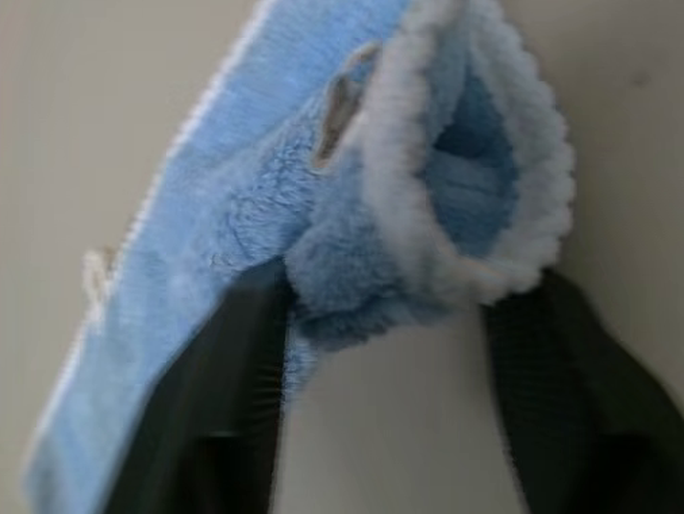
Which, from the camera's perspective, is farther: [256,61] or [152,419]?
[256,61]

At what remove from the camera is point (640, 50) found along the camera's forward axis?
7.9cm

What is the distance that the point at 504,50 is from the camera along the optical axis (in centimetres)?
8.9

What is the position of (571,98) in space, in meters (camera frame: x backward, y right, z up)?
(-0.083, 0.036, 0.025)

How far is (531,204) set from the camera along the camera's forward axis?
0.272ft

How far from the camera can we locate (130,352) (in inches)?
8.35

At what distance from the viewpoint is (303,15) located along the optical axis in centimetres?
12.0

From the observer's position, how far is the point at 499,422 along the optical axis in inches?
3.27

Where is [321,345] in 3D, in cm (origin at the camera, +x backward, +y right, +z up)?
(-8.8, -0.3, -1.4)

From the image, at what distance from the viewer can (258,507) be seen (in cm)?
7.2

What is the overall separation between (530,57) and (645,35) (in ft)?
0.06

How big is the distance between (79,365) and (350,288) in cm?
23.4

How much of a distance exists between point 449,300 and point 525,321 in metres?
0.01

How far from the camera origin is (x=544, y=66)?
8.6 centimetres

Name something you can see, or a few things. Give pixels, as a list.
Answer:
- towel (448, 179)

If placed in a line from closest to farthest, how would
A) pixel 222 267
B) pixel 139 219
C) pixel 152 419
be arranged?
pixel 152 419 < pixel 222 267 < pixel 139 219

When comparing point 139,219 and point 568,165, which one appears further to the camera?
point 139,219
